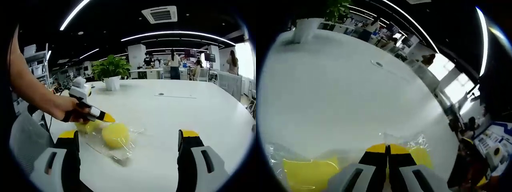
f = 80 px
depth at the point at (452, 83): 350.5 centimetres.
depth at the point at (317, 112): 10.2 centimetres.
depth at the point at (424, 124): 29.1 centimetres.
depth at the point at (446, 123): 53.7 centimetres.
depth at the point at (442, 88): 389.3 centimetres.
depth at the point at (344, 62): 23.3 centimetres.
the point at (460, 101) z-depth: 69.1 centimetres.
